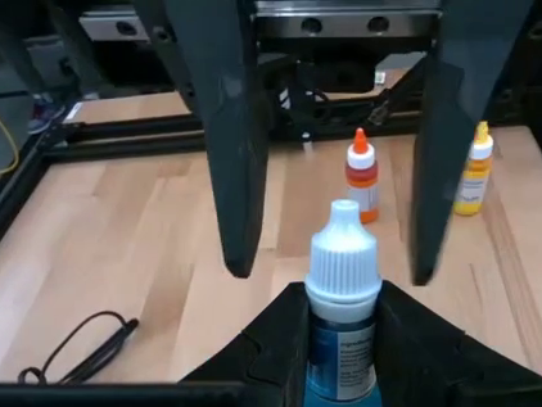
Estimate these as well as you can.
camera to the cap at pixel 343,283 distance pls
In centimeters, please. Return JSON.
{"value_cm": 9.2}
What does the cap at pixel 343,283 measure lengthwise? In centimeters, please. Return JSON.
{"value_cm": 2.3}
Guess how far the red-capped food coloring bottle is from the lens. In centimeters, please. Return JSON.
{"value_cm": 42.9}
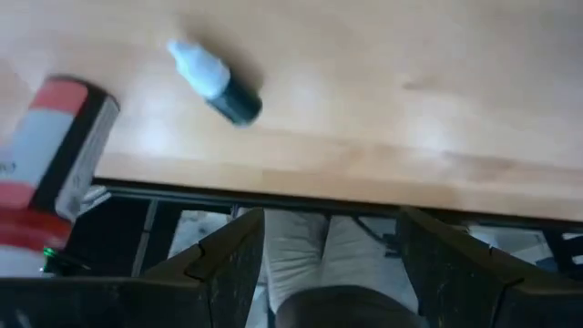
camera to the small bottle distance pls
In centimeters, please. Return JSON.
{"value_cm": 12.8}
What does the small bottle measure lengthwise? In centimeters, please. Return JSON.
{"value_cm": 5.1}
